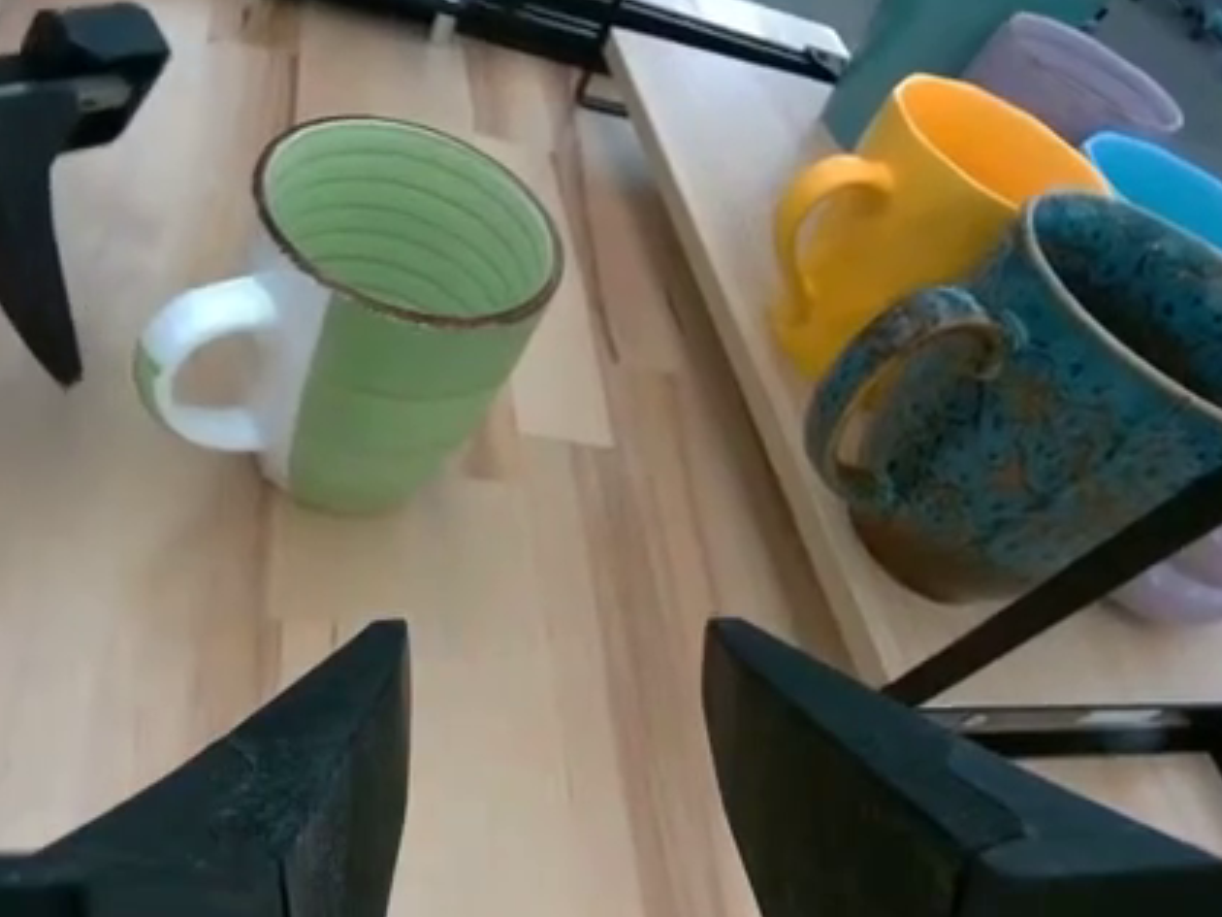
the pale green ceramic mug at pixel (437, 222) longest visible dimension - 114 mm
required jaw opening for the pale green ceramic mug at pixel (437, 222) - 79 mm
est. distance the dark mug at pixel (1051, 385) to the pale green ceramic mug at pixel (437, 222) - 180 mm
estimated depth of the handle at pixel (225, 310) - 246 mm
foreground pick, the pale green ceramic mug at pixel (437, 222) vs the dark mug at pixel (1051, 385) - the dark mug
